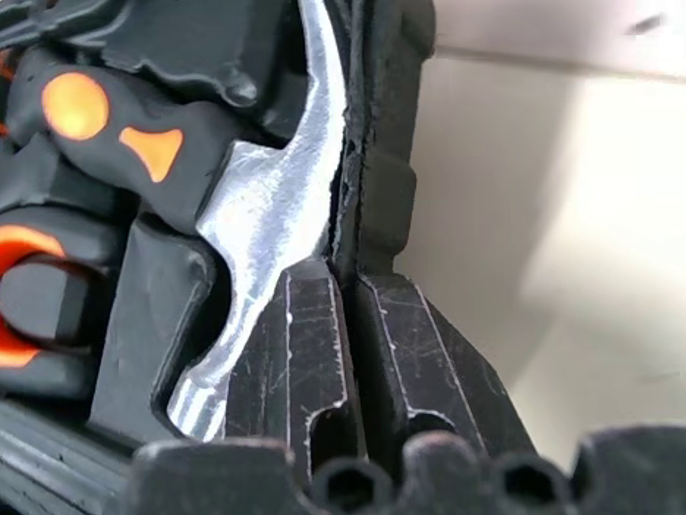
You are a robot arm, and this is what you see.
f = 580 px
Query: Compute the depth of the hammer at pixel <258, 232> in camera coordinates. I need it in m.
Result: about 0.115 m
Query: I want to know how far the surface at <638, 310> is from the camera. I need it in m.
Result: about 0.124 m
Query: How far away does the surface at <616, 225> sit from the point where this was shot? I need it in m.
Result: about 0.132 m
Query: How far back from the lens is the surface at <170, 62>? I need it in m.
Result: about 0.144 m
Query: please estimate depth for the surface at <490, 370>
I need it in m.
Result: about 0.070 m
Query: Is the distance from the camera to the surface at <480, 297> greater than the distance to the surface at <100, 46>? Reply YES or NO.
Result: NO
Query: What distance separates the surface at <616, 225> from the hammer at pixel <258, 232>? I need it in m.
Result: about 0.079 m
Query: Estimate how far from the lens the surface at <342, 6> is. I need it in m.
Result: about 0.118 m
